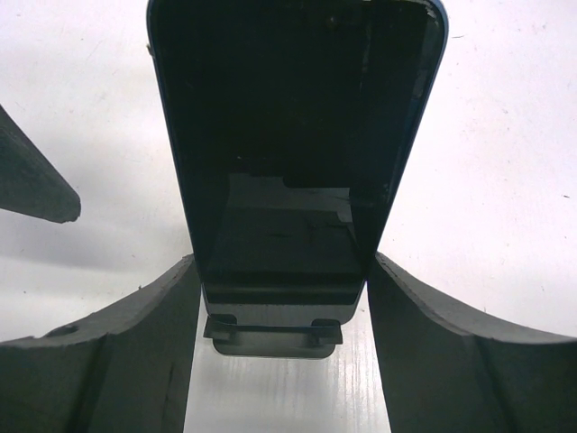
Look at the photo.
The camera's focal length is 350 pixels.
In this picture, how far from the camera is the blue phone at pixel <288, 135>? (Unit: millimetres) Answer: 101 mm.
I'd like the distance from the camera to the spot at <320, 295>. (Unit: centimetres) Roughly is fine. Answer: 16 cm.
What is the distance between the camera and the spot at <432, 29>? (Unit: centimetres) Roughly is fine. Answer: 8 cm.
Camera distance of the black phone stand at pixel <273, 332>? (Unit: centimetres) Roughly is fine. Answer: 18 cm.
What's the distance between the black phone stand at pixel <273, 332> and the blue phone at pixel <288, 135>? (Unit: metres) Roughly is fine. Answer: 0.11 m.
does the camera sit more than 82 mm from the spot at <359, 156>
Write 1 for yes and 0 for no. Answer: 1
